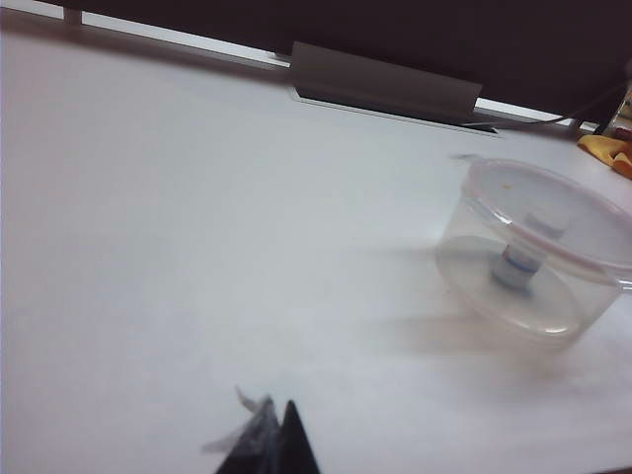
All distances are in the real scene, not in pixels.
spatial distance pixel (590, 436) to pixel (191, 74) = 596 millimeters.
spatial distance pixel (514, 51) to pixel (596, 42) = 179 millimeters.
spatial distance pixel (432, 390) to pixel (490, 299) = 129 millimeters.
